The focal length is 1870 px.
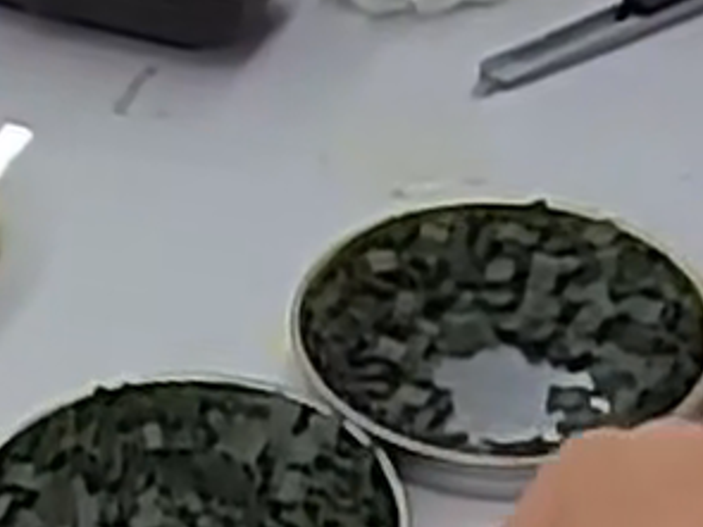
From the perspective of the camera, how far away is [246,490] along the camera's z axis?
1.092ft

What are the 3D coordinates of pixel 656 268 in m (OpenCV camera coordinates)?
(0.059, 0.001, 0.374)

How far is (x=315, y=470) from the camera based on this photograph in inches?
13.04

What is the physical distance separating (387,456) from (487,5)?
18.0cm

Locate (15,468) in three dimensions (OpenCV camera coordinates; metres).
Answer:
(-0.061, 0.037, 0.338)

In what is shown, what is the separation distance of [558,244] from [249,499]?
92 mm

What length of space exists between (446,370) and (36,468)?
0.08m

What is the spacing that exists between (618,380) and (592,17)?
0.14 m

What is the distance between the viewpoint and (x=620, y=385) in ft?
1.17

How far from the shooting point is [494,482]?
0.34 metres

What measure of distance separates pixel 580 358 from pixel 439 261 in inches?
1.42

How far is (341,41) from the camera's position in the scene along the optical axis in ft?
1.56

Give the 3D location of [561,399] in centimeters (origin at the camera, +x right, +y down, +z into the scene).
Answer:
(3.9, 2.5, 35.8)

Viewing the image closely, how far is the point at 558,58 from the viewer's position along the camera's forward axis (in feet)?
1.51

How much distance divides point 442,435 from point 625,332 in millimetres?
42

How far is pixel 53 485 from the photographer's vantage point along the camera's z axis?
1.097 ft

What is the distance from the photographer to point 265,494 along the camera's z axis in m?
0.33

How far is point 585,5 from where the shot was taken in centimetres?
47.5
